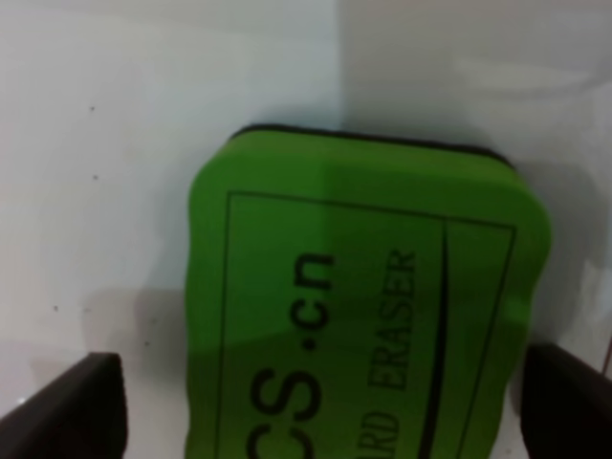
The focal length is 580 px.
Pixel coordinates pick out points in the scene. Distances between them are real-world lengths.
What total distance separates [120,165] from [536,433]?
0.325ft

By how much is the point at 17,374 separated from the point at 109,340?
0.030 metres

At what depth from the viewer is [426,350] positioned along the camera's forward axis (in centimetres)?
11.0

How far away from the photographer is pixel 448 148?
4.51 inches

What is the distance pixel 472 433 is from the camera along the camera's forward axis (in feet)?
0.388

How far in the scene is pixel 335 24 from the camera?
107 millimetres

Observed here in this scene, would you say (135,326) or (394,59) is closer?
(394,59)

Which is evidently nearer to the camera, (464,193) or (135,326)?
(464,193)

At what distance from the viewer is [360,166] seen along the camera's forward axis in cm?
9.9

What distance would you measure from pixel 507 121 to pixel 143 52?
0.232 ft

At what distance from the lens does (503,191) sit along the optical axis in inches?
3.84

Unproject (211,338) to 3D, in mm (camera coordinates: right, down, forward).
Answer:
(-19, 21, 114)

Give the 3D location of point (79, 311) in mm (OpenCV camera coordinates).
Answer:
(-55, 19, 141)

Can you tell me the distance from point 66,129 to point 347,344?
0.237 feet

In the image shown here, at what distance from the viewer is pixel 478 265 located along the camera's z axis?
10.2cm

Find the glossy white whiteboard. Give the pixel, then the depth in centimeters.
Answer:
[124, 144], 12.1 centimeters

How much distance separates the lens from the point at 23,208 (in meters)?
0.131
